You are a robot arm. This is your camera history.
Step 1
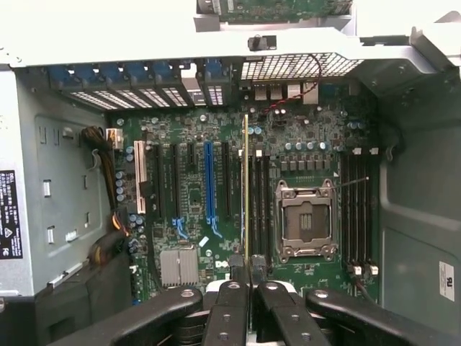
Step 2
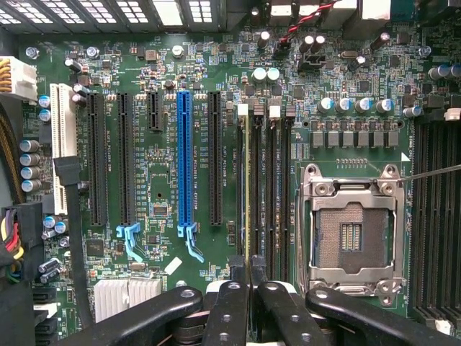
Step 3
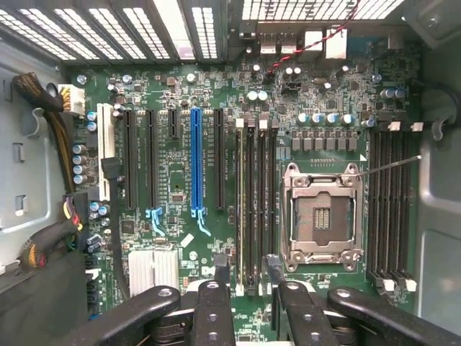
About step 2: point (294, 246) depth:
20 cm.
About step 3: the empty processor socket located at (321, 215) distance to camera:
27 cm.
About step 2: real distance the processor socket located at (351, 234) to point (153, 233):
14 cm.
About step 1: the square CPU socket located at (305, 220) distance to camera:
35 cm.
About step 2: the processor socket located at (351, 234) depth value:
20 cm.
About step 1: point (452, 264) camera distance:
24 cm.
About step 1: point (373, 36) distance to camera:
21 cm.
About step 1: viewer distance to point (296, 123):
34 cm.
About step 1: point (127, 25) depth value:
35 cm.
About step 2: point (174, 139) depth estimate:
20 cm.
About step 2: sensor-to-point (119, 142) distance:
20 cm.
